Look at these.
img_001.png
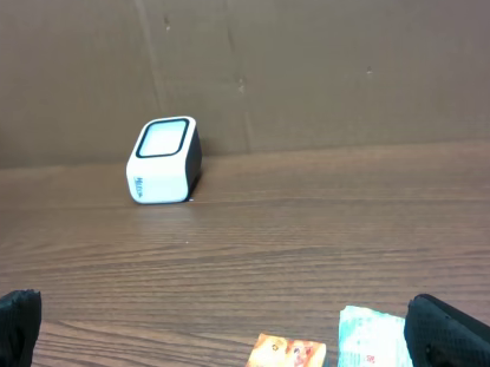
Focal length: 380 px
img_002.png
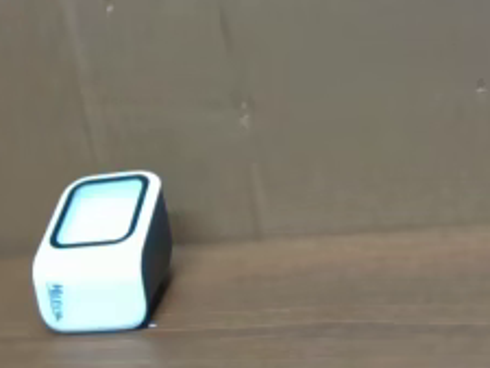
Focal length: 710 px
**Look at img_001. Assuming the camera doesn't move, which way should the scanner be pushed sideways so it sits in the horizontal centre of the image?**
right

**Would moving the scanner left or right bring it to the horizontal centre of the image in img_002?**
right

